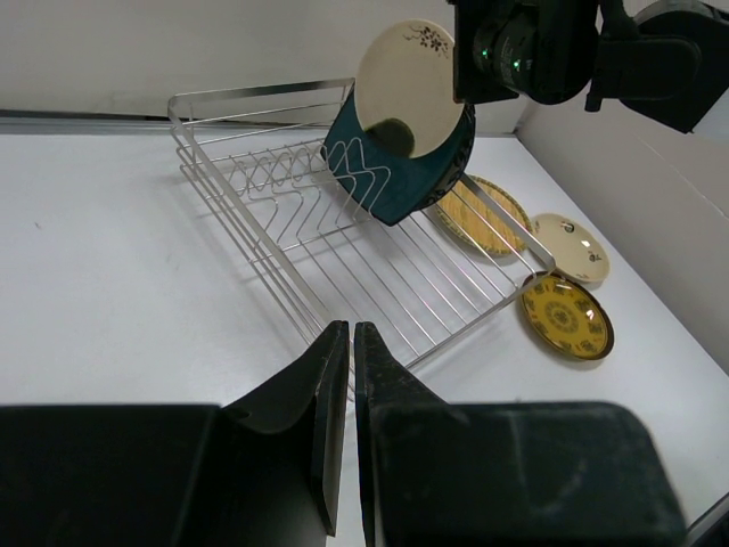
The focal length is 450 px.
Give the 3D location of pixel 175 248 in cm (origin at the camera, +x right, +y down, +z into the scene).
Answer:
(-21.4, -3.5, 49.7)

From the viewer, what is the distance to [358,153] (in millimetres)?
604

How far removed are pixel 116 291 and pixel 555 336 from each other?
0.540m

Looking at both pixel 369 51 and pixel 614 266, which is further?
pixel 614 266

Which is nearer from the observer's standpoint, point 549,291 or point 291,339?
point 291,339

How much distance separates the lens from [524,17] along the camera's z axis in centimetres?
30.1

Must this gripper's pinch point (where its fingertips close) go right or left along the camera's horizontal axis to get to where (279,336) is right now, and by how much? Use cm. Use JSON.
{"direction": "left", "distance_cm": 8.8}

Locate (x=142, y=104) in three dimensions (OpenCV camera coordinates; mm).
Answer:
(-310, -242, 609)

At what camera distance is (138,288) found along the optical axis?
0.452 m

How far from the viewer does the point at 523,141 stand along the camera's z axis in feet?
3.307

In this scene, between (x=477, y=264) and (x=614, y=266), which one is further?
(x=614, y=266)

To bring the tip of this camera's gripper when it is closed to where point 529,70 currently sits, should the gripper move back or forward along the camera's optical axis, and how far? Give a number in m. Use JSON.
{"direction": "forward", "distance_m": 0.147}

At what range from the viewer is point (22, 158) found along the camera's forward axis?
502mm

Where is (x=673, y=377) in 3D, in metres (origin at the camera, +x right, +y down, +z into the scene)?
(0.449, 0.143, 0.647)

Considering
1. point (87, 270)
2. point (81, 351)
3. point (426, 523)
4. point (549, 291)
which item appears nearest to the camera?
point (426, 523)

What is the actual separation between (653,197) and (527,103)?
1.091ft

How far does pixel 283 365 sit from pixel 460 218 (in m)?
0.384

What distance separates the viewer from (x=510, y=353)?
57.0 centimetres

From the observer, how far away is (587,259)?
754mm

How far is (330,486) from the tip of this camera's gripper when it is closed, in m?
0.052

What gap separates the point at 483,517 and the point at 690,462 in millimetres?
697

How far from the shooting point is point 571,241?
2.524 feet

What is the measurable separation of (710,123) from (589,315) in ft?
1.414

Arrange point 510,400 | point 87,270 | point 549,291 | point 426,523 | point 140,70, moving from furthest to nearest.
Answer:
point 549,291 → point 140,70 → point 510,400 → point 87,270 → point 426,523

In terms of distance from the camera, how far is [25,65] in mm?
516

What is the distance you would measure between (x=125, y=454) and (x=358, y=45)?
0.746m

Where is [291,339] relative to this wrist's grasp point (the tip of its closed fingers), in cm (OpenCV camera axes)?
(-7.6, 4.7, 32.7)
